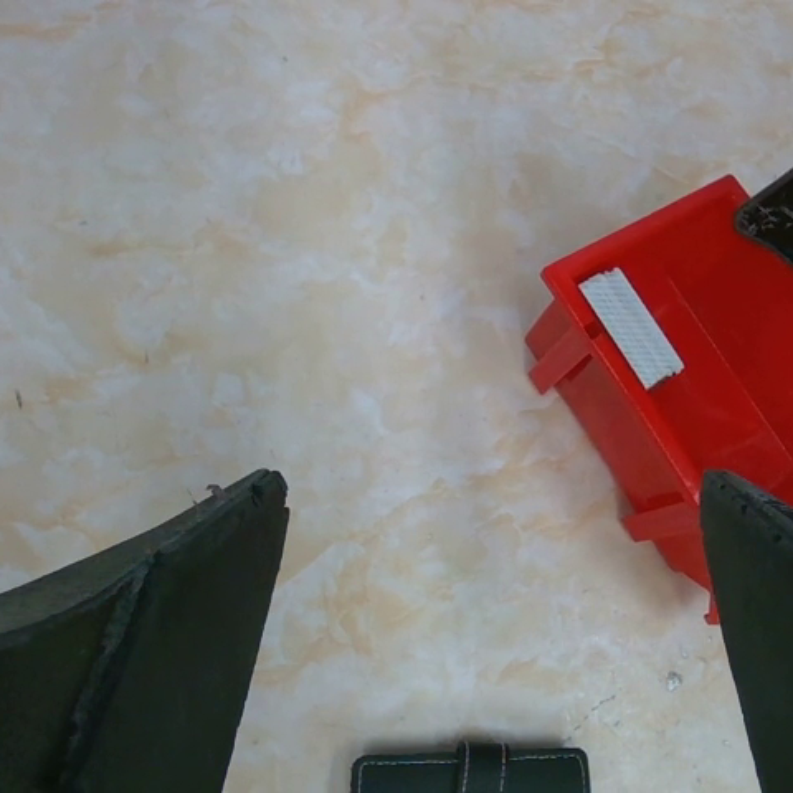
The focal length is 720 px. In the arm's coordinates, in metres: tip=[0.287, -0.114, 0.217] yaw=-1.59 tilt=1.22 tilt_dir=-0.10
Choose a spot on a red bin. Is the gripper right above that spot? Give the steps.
Red bin: at (774, 412)
Where the gripper would land: (399, 579)
Error right in the image ≈ 0.186 m
Error up in the image ≈ 0.085 m
Image right, in the arm's axes = (cos(yaw), sin(yaw)) = (cos(-1.59), sin(-1.59)) = (-0.019, -1.000)
Image up, in the arm's axes = (-sin(yaw), cos(yaw)) = (1.000, -0.019)
Move = error right × image right + error up × image up = 0.186 × (-0.019, -1.000) + 0.085 × (1.000, -0.019) = (0.081, -0.188) m
Goal = tip + move = (0.287, -0.114) + (0.081, -0.188) = (0.368, -0.302) m
Distance to move = √(0.081² + (-0.188)²) = 0.205 m
Lined up (within 0.02 m)? 0.205 ≥ 0.02, so no
